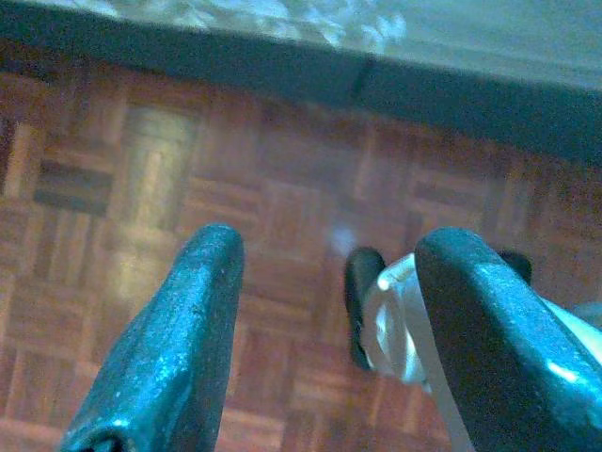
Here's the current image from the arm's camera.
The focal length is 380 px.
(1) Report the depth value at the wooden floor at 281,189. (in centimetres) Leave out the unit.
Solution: 64.7
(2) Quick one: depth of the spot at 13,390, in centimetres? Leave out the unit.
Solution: 67.2
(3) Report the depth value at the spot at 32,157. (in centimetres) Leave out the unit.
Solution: 65.9
